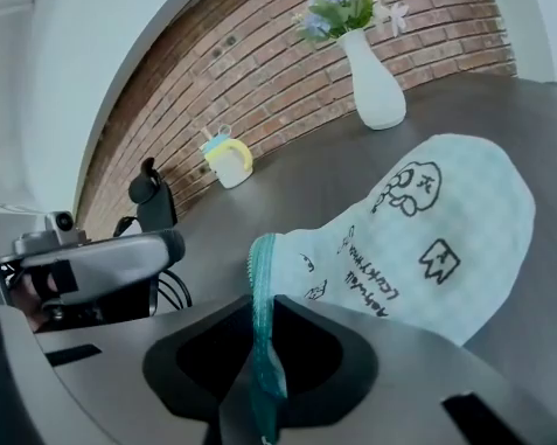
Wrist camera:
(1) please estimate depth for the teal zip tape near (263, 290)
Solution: 11.6 cm.
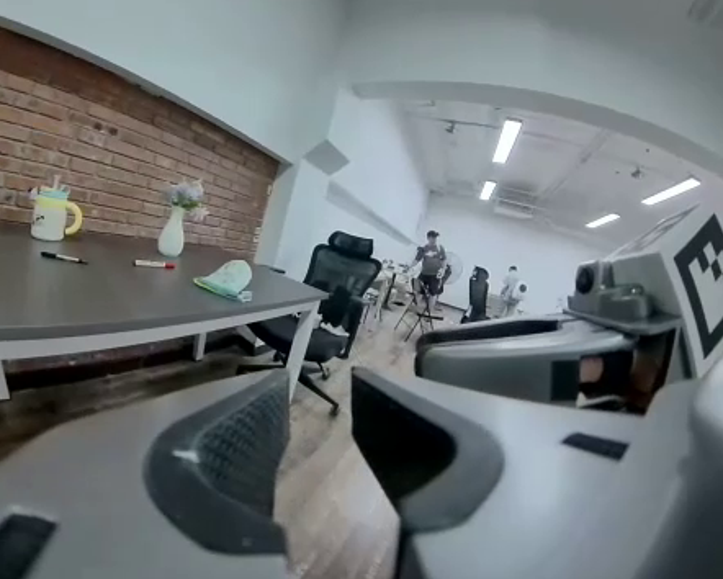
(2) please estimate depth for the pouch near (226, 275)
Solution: 69.7 cm.
